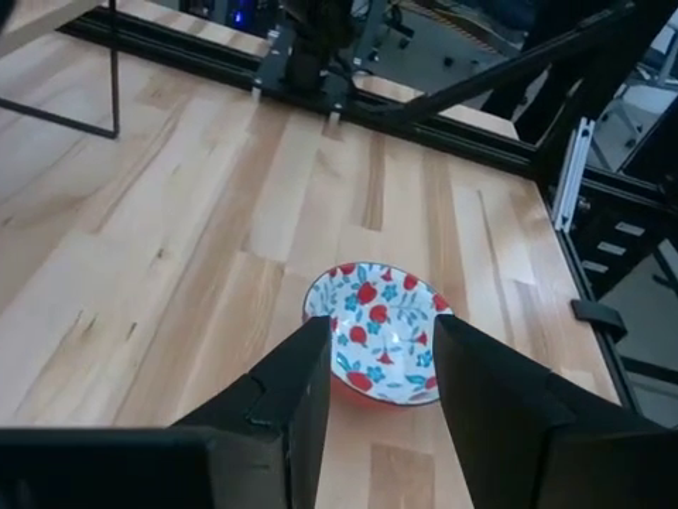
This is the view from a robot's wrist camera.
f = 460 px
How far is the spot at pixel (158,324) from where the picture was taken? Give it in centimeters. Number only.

33.3

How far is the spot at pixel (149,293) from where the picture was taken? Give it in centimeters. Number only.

34.9

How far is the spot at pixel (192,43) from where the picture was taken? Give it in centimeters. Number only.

63.5

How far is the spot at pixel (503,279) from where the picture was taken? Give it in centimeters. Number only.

48.1

